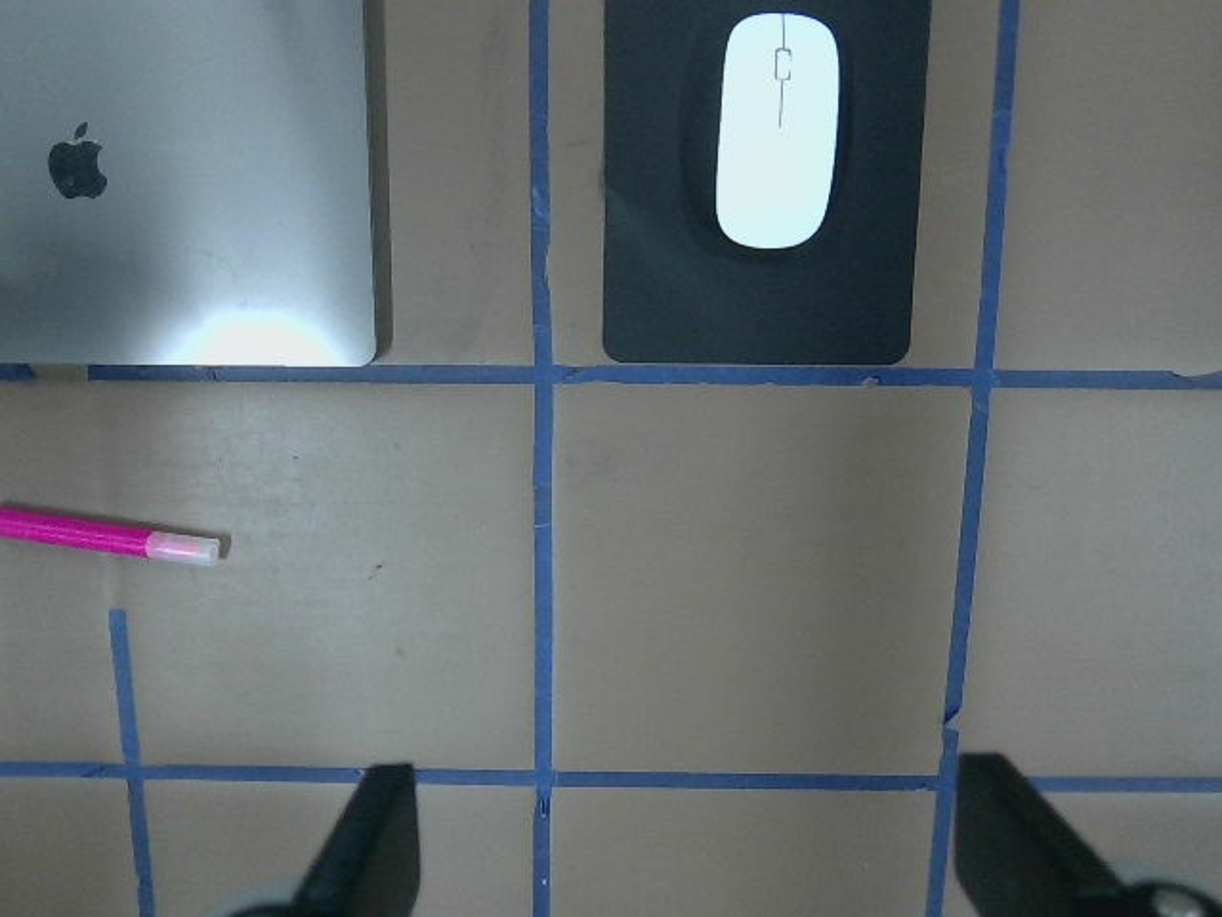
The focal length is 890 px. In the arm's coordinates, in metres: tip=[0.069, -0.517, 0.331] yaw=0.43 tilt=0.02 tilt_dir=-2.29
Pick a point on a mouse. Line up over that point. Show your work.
Mouse: pixel (778, 128)
Spot straight below the gripper: (647, 491)
Gap right in the image: about 0.068 m
Gap up in the image: about 0.186 m
Image right, in the arm's axes = (cos(yaw), sin(yaw)) = (cos(0.43), sin(0.43)) = (0.909, 0.417)
Image up, in the arm's axes = (-sin(yaw), cos(yaw)) = (-0.417, 0.909)
Move = gap right * image right + gap up * image up = 0.068 * (0.909, 0.417) + 0.186 * (-0.417, 0.909) = (-0.016, 0.197) m
Target = tip + move = (0.069, -0.517) + (-0.016, 0.197) = (0.053, -0.320) m
Distance to move = sqrt((-0.016)^2 + 0.197^2) = 0.198 m
Lined up to begin with (within 0.02 m)? 0.198 >= 0.02, so no
